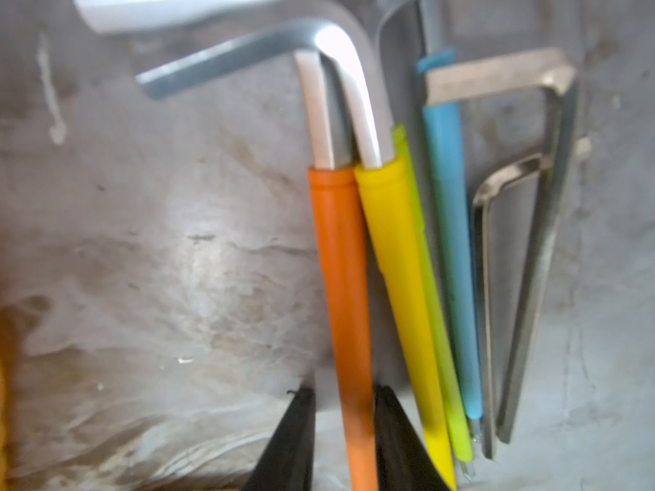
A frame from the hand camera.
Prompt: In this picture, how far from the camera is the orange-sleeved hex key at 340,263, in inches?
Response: approximately 2.6 inches

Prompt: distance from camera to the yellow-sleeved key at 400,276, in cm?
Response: approximately 6.4 centimeters

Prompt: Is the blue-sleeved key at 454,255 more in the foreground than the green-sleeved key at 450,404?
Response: yes

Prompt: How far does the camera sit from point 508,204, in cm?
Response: approximately 6.9 centimeters

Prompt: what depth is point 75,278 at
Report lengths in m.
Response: approximately 0.073 meters

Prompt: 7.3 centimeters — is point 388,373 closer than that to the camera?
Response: no

